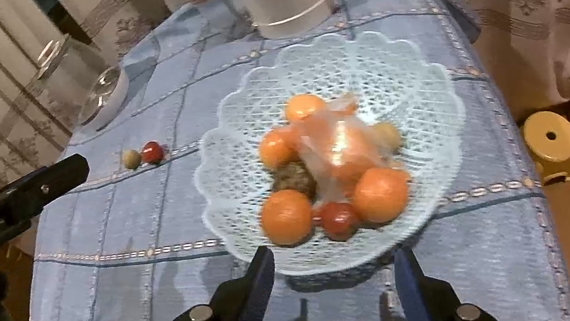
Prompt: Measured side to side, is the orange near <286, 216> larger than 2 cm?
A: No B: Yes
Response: B

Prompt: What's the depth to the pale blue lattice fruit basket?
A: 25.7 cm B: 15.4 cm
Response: A

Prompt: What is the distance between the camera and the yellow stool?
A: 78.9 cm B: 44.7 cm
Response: A

